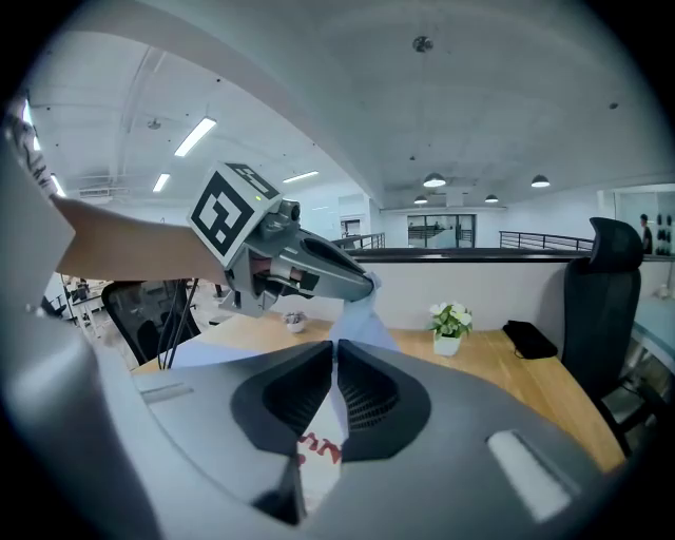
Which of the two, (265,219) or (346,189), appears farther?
(346,189)

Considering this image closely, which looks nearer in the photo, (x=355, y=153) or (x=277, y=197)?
(x=277, y=197)

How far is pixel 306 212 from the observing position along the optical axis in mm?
5497

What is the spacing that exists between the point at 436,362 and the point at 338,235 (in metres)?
5.093

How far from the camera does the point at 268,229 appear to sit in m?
0.133

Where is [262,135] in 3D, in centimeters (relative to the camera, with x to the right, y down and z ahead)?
(-178.8, -306.1, 300.3)

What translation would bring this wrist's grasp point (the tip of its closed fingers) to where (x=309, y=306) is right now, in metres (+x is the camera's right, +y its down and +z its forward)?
(-0.104, 0.120, 0.521)

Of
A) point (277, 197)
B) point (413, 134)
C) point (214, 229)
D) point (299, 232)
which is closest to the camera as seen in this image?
point (214, 229)

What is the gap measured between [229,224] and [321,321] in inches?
22.33

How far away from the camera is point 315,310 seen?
62.2cm

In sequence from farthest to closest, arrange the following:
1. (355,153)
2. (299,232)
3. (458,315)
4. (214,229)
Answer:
(355,153) > (458,315) > (299,232) > (214,229)

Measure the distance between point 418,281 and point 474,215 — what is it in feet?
22.547

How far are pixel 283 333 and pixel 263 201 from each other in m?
0.537

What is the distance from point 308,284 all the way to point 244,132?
446.6 centimetres

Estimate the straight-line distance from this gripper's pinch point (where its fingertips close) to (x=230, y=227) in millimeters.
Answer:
112

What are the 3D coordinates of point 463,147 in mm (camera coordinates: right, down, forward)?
(3287, -3031, 2940)

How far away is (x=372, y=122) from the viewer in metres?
2.649

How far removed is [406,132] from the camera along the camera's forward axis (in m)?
2.849

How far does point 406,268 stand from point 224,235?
18.46 inches

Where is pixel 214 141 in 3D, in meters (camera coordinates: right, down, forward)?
(-2.894, -2.884, 2.662)

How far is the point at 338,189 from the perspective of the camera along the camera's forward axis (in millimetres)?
4977

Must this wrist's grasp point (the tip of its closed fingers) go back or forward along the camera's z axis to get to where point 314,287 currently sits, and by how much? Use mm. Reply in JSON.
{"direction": "forward", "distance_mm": 41}

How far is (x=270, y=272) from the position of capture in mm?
145

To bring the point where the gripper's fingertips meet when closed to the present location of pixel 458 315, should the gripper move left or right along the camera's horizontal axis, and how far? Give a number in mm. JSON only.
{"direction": "right", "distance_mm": 297}

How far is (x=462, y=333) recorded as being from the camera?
12.39 inches

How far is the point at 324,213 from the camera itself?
17.432 feet

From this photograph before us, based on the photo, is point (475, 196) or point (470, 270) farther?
point (475, 196)
